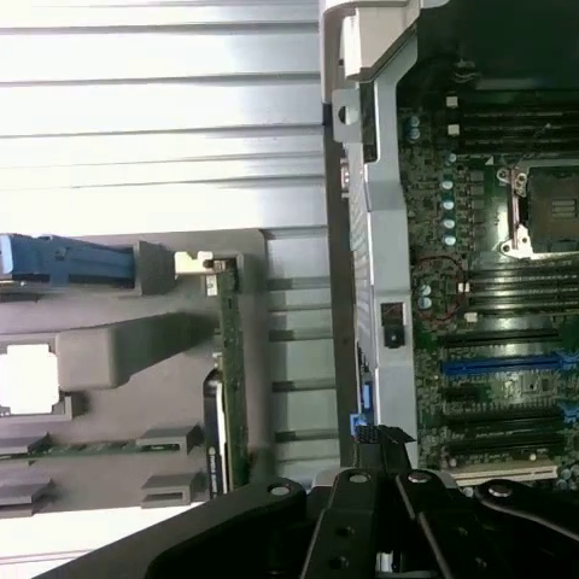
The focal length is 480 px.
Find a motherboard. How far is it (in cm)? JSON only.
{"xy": [578, 253], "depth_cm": 36.1}
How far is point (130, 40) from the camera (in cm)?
35.8
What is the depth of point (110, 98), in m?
0.359
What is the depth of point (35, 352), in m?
0.342
